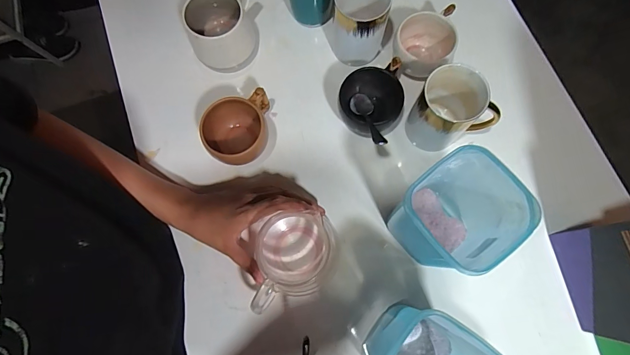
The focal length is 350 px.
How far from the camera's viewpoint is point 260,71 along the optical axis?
0.526m

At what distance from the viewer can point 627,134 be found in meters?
1.480

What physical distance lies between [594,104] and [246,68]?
168.6 cm

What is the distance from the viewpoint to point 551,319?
42.2 centimetres

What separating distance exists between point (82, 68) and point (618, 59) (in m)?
2.304

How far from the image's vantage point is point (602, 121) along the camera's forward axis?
1531 mm

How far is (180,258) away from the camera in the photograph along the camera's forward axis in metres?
0.443

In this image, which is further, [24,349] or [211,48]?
[211,48]

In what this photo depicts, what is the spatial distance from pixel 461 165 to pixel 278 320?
279mm

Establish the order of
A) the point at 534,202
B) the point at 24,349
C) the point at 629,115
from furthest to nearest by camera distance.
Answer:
the point at 629,115 → the point at 534,202 → the point at 24,349

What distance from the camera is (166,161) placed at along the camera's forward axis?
1.578ft

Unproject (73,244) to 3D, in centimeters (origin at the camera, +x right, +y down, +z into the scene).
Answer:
(-20.3, 5.6, 29.4)

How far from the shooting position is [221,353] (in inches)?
16.59

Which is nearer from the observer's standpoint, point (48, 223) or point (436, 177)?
point (48, 223)

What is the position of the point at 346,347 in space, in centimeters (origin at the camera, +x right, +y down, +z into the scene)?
(3.8, 20.4, 42.1)

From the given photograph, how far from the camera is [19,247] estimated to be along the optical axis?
0.817 ft

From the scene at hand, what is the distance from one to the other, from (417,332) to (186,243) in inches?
11.35

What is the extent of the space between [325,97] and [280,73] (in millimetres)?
82

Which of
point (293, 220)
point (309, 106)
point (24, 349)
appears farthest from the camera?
point (309, 106)

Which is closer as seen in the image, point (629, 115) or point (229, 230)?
point (229, 230)

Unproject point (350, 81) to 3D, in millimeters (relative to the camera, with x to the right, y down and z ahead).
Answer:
(47, -125, 460)

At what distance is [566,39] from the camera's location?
160.6cm

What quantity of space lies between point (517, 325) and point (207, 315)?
0.377 m
